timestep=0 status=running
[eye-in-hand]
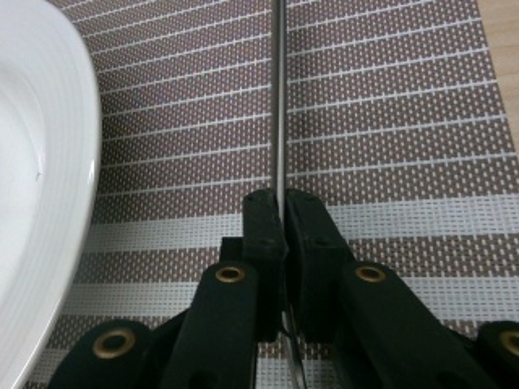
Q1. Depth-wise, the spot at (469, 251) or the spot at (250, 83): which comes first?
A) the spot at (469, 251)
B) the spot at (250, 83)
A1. A

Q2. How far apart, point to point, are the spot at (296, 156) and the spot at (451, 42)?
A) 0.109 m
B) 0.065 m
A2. B

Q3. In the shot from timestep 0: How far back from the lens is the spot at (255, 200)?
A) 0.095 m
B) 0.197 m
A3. A

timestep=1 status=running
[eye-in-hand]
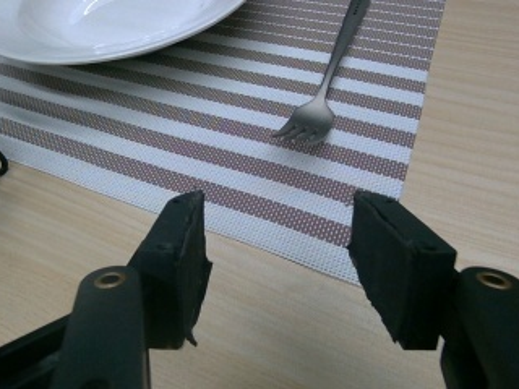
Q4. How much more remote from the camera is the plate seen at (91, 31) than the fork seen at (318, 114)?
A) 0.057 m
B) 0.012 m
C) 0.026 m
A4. A

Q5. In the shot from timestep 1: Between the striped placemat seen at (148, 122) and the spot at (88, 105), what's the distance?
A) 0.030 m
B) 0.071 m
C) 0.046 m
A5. C

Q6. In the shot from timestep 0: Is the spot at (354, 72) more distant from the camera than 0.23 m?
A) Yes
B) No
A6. B

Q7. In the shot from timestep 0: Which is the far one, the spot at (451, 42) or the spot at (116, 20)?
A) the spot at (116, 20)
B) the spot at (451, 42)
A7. A

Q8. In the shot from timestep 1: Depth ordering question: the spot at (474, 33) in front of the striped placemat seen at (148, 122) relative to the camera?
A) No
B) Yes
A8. A

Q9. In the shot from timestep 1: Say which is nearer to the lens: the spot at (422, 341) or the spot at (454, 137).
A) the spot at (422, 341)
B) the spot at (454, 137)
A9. A

